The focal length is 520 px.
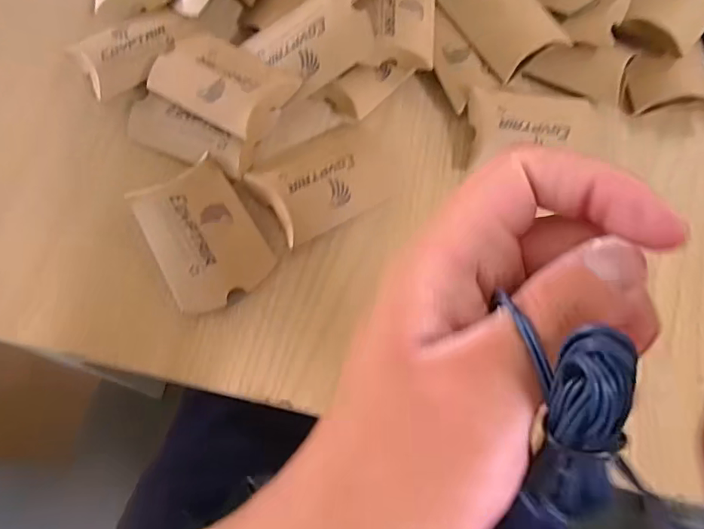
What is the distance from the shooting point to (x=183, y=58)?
1.037 ft

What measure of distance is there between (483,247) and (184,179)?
0.685 ft

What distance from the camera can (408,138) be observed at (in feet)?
1.110

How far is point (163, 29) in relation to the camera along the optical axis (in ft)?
1.095

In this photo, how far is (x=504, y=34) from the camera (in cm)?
34.4

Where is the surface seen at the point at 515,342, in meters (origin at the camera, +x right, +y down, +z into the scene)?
(0.037, 0.018, 0.124)

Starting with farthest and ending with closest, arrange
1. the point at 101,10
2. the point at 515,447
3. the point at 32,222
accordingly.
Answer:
1. the point at 101,10
2. the point at 32,222
3. the point at 515,447

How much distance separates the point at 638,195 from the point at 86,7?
37.1cm

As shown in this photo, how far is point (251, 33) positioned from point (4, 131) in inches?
6.88

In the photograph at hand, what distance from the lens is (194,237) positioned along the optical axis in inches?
11.35

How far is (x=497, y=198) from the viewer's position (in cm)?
14.3

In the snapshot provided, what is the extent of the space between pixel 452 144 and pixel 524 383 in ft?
0.803

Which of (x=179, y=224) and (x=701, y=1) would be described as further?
(x=701, y=1)

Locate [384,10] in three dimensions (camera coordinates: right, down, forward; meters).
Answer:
(0.021, -0.166, 0.331)

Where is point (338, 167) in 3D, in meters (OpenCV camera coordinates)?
(-0.009, -0.059, 0.313)

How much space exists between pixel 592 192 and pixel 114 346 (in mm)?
245

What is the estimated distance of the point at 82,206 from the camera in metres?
0.309

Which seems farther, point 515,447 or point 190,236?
point 190,236

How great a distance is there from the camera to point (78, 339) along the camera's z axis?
10.98 inches

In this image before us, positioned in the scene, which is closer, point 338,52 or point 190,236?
point 190,236

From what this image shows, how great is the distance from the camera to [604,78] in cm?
34.9

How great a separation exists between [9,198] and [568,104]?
36.4cm

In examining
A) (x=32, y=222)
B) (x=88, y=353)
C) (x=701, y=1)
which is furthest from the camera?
(x=701, y=1)
